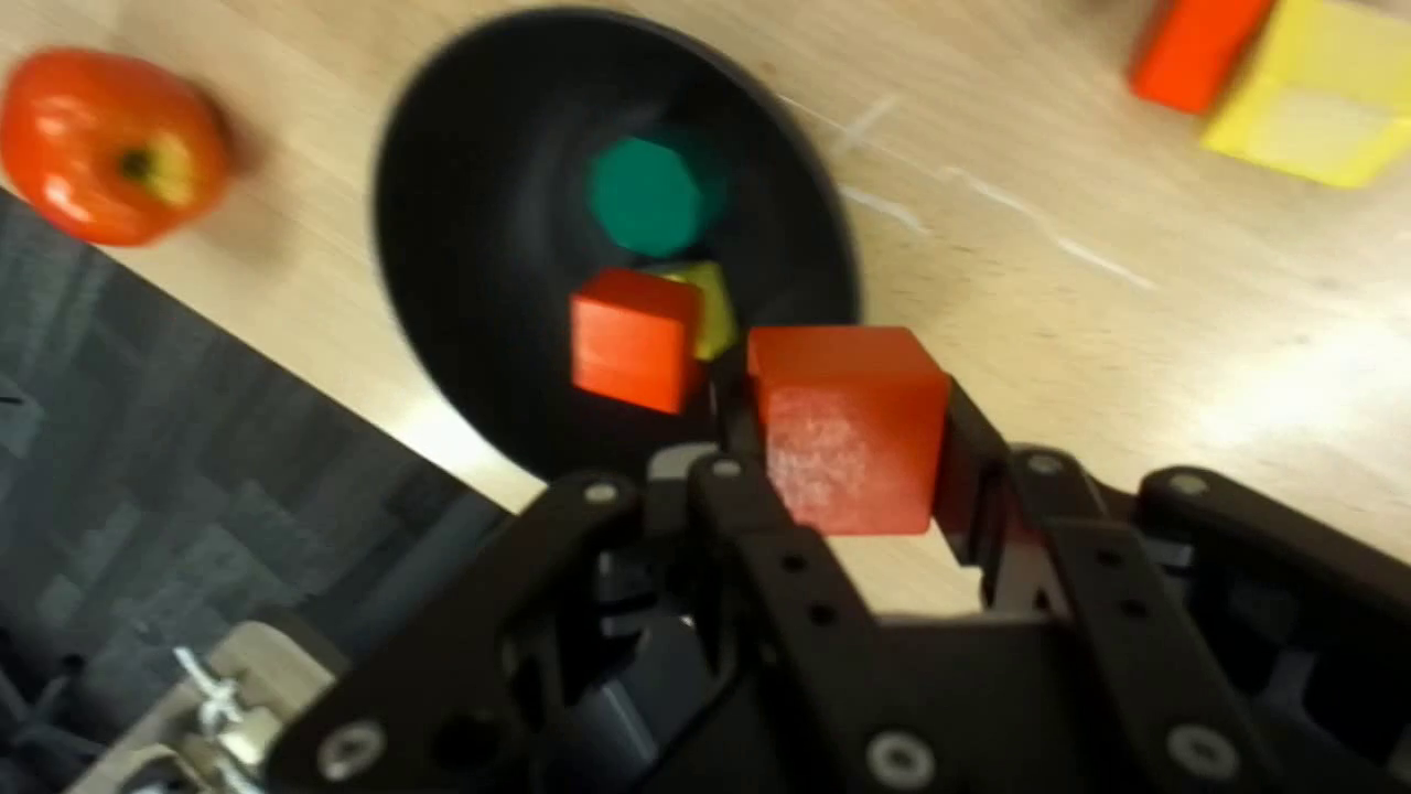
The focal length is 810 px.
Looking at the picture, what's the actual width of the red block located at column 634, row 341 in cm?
About 4 centimeters
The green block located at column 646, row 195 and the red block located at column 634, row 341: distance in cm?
About 5 centimeters
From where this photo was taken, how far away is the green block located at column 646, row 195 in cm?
About 27 centimeters
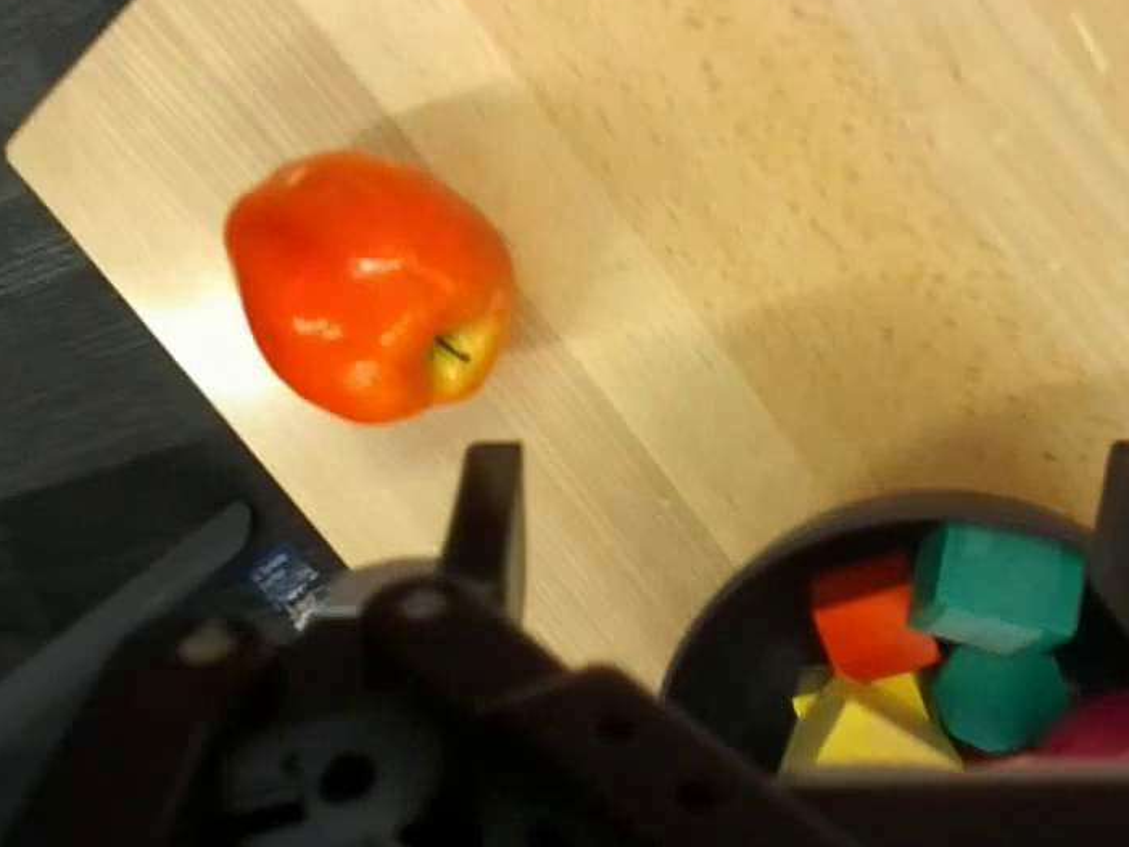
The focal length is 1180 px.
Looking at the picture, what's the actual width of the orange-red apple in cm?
About 8 centimeters
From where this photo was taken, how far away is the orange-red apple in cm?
About 33 centimeters
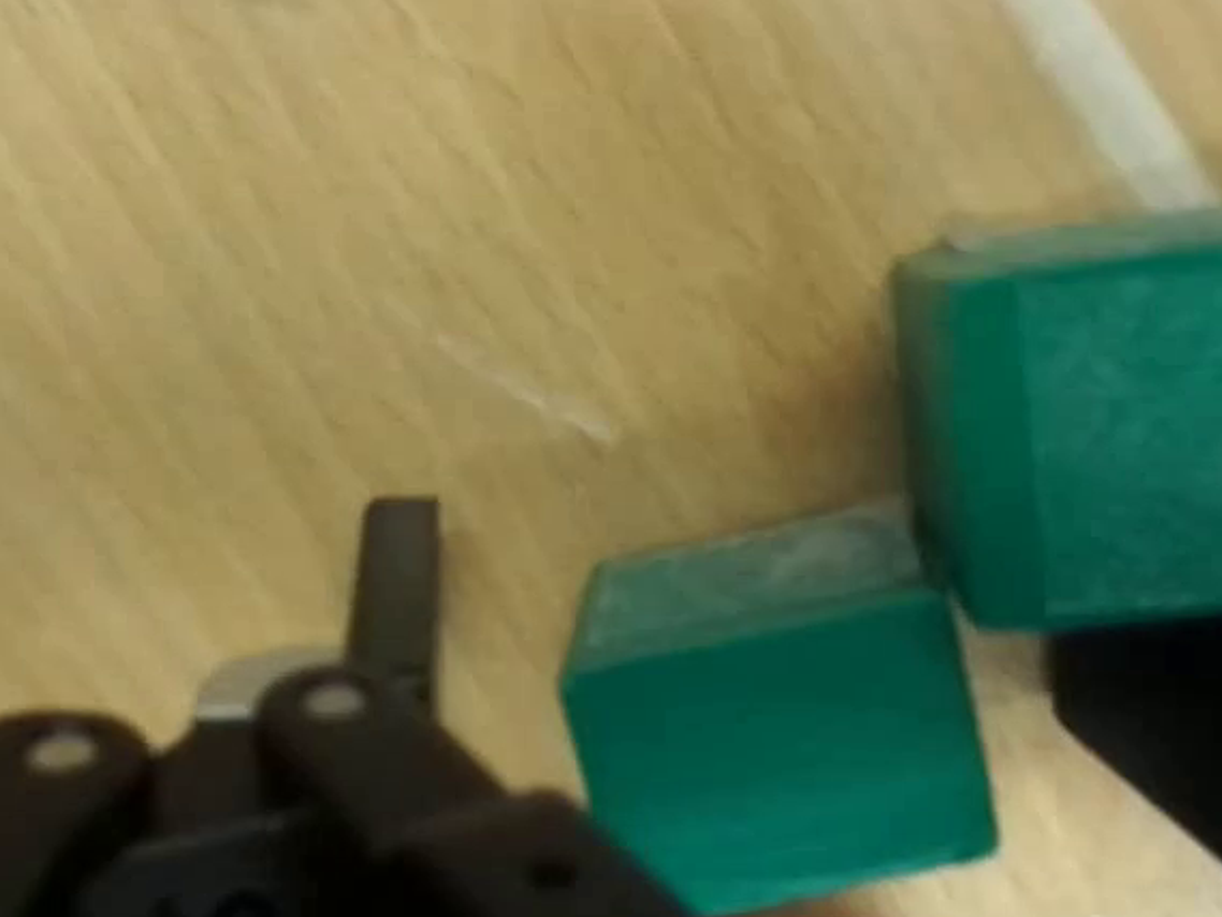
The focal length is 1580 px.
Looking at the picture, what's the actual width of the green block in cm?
About 3 centimeters
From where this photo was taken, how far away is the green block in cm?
About 13 centimeters
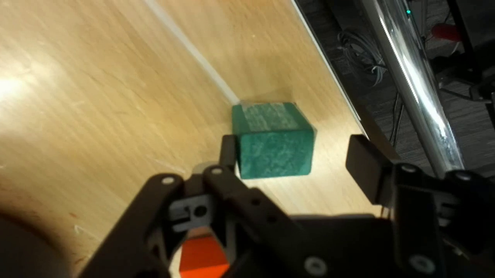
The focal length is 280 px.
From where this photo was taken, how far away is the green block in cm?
About 15 centimeters
